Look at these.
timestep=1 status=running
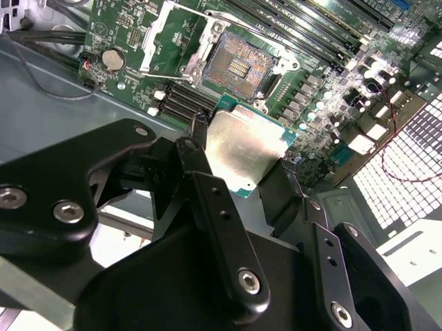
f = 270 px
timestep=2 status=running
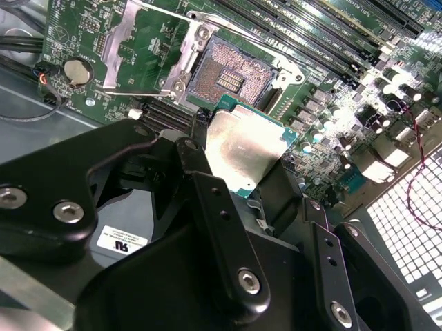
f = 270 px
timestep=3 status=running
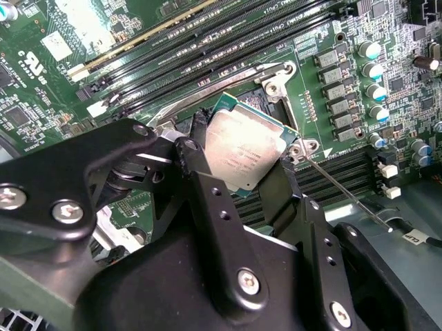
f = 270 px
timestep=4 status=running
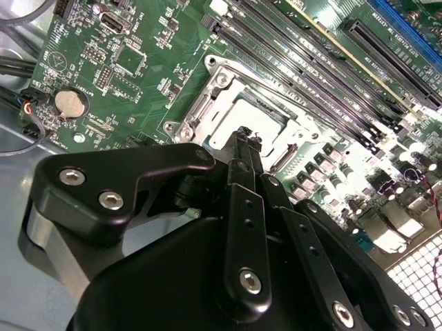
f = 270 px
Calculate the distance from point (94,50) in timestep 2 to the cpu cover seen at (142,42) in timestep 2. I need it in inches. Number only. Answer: 1.5
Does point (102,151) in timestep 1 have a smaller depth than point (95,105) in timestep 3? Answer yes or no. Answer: yes
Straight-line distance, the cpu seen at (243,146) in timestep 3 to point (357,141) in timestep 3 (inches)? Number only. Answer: 3.7
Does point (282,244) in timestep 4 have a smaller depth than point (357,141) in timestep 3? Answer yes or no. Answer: yes
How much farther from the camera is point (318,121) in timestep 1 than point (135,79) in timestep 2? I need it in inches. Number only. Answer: 3.0
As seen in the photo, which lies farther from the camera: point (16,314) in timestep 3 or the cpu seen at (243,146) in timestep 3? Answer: point (16,314) in timestep 3
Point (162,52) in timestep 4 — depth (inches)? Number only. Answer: 7.0
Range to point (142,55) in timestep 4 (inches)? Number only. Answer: 7.1
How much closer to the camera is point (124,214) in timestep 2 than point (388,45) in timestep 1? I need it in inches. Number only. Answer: 2.4
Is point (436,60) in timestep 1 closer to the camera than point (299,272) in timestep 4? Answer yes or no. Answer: no
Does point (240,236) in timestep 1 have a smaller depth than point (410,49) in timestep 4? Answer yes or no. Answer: yes
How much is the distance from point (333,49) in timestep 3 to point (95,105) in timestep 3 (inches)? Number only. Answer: 5.4
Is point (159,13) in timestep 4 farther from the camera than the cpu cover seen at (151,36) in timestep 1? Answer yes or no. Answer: no
